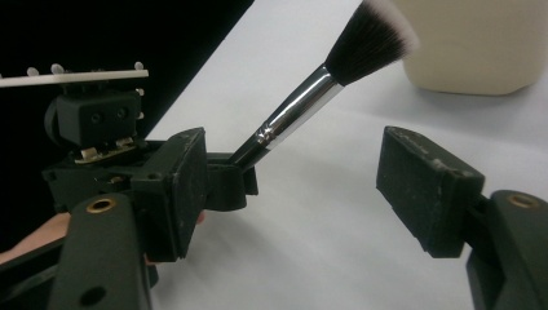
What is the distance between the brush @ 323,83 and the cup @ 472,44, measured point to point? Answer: 10.8 cm
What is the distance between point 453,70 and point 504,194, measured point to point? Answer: 14.4 cm
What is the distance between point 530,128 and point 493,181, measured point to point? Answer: 3.9 cm
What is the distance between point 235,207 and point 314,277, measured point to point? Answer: 8.4 cm
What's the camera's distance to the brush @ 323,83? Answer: 11.5 cm
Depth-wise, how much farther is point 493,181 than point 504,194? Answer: 9.1 cm
